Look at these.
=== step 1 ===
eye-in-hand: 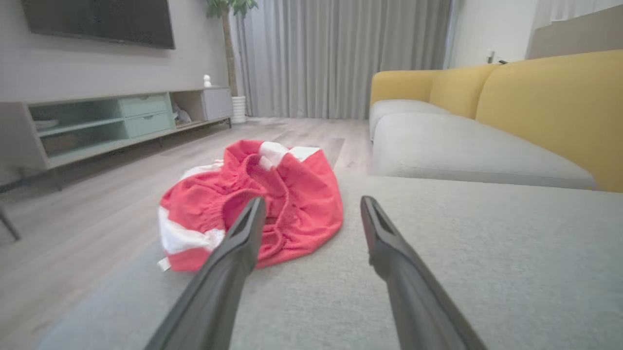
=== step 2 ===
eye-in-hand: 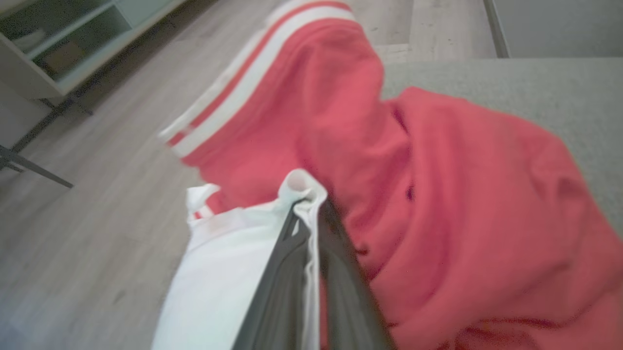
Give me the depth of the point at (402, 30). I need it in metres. 1.04 meters
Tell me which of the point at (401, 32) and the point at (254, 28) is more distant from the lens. The point at (254, 28)
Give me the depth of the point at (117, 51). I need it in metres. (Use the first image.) 1.88 meters
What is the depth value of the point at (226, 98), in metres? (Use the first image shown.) 2.83 meters
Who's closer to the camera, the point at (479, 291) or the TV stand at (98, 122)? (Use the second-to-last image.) The point at (479, 291)
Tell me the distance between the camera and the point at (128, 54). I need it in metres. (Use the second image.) 1.74 meters
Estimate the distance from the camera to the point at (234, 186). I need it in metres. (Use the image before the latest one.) 0.29 meters
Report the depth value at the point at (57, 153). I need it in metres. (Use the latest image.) 1.15 meters
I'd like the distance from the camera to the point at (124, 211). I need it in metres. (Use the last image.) 0.78 meters
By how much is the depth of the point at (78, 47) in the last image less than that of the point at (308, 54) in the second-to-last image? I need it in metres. 2.22 meters
